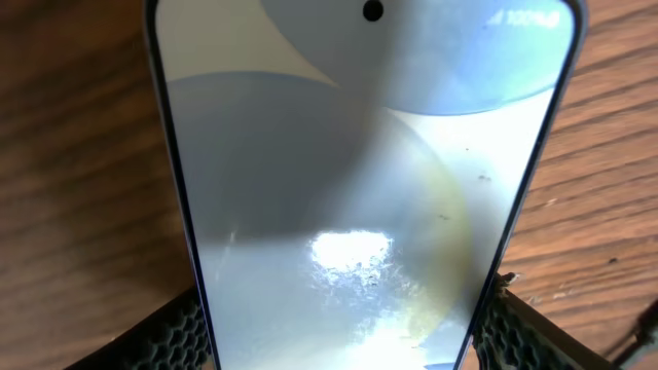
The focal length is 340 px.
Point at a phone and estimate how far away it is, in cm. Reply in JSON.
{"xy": [360, 109], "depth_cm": 6.4}
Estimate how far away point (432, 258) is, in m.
0.08
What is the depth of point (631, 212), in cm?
9.8
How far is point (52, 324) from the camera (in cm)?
9.7
